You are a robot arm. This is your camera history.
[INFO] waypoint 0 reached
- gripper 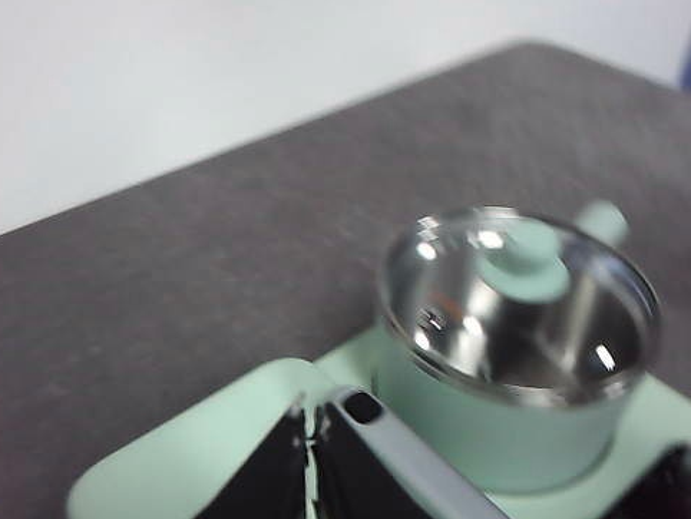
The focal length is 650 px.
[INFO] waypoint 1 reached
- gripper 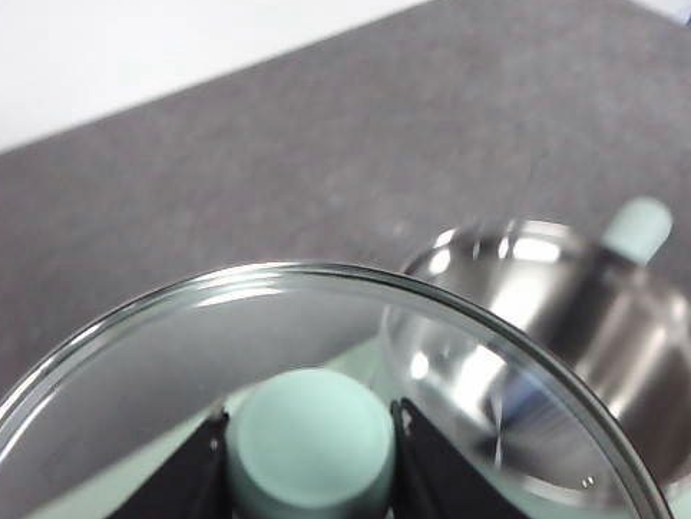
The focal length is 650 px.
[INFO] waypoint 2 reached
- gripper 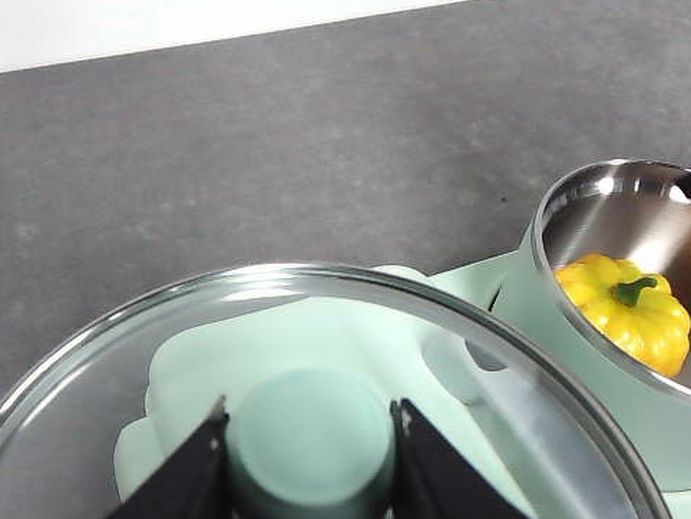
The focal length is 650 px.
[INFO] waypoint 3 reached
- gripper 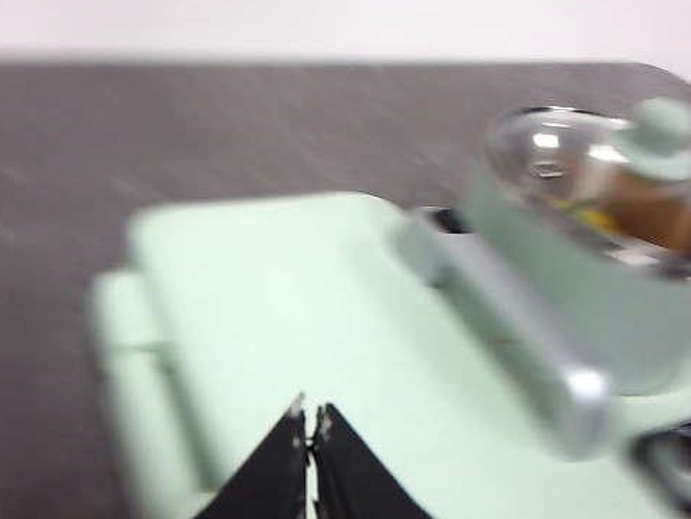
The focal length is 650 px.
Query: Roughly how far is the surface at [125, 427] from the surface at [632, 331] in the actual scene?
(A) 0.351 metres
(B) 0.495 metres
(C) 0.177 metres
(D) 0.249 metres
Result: (D) 0.249 metres
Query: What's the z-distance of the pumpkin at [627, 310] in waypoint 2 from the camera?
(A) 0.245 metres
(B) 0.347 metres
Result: (B) 0.347 metres
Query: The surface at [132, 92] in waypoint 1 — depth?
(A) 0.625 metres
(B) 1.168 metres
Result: (A) 0.625 metres
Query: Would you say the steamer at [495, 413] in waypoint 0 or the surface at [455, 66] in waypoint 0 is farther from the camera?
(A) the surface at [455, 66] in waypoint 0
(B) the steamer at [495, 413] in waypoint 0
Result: (A) the surface at [455, 66] in waypoint 0
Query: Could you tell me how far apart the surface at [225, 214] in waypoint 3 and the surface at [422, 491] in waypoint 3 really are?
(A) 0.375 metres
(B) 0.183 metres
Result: (B) 0.183 metres
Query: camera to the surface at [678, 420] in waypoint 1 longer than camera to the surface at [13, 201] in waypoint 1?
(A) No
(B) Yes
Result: (A) No
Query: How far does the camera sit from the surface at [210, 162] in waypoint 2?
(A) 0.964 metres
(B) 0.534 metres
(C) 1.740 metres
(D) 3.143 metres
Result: (B) 0.534 metres
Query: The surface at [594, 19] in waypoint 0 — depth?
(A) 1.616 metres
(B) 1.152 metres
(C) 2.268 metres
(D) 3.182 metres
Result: (B) 1.152 metres
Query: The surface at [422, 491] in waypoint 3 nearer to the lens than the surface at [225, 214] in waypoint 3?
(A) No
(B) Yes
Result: (B) Yes
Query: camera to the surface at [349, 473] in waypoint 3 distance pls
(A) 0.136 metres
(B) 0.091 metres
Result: (B) 0.091 metres
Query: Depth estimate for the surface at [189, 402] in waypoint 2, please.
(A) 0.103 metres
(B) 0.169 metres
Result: (B) 0.169 metres
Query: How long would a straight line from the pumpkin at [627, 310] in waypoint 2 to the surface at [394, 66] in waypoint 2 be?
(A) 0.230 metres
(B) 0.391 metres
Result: (B) 0.391 metres
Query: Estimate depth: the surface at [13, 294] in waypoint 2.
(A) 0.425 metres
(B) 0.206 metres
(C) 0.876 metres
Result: (A) 0.425 metres
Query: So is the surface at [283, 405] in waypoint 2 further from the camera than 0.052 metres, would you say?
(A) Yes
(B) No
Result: (A) Yes
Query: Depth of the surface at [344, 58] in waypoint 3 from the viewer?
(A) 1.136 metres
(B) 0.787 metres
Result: (B) 0.787 metres
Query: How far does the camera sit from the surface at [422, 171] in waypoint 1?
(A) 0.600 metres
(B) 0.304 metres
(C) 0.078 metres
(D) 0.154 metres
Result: (A) 0.600 metres
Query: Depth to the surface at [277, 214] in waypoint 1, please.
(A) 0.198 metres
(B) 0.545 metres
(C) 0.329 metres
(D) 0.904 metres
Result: (B) 0.545 metres
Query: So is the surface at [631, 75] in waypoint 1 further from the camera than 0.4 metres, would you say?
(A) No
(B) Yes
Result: (B) Yes
